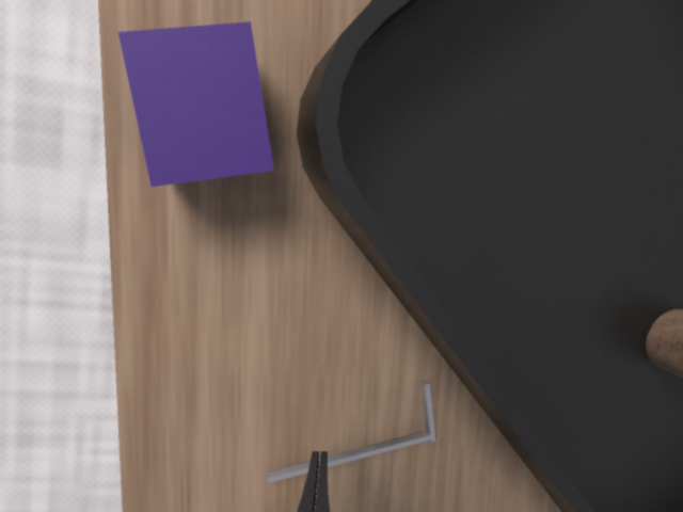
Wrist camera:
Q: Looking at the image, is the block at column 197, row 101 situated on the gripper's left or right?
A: left
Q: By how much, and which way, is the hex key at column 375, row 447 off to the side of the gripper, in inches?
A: right 0.8 inches
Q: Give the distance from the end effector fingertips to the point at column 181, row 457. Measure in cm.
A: ~6.5 centimetres
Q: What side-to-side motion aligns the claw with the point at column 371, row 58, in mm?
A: right 17 millimetres
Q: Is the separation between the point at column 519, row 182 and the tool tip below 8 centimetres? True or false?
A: false
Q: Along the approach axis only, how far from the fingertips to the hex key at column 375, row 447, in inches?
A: ~1.6 inches
